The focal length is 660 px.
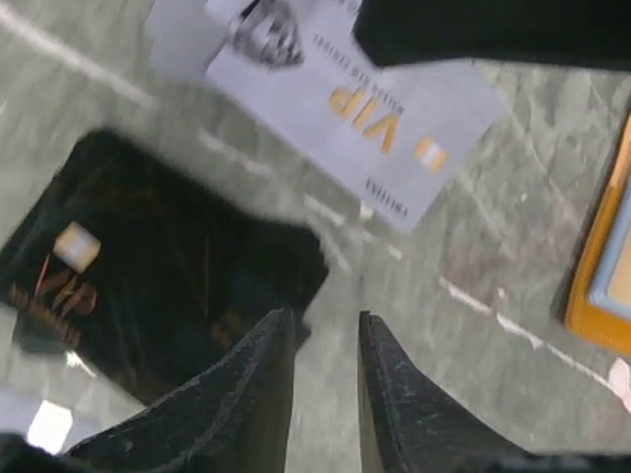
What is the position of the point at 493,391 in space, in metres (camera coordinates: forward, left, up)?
(0.243, -0.067, -0.058)

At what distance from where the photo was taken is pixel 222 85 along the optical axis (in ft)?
0.697

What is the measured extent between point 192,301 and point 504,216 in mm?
116

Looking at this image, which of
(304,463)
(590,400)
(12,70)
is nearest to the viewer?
(12,70)

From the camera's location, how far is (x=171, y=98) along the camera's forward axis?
21.2cm

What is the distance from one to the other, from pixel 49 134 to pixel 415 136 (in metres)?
0.117

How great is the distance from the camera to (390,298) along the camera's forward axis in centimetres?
23.2

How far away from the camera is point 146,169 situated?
0.207 m

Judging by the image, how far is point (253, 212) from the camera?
220 mm

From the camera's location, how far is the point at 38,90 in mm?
204

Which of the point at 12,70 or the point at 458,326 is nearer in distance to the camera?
the point at 12,70

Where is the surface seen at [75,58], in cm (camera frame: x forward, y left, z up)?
(20.5, 7.3, 5.4)

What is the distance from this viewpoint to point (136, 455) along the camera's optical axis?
0.228 feet

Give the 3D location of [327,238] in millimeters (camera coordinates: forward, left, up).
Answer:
(226, -5, -1)

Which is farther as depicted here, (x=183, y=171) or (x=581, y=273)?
(x=581, y=273)

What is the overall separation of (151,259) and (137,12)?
0.077 m

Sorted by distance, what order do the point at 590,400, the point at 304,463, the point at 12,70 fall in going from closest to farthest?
the point at 12,70
the point at 304,463
the point at 590,400

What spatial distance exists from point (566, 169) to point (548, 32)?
12.1 cm

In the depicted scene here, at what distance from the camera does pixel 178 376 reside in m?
0.211

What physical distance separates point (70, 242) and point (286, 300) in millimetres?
69

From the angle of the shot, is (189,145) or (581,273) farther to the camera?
(581,273)

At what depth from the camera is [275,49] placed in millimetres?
213

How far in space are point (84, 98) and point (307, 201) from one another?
77 mm
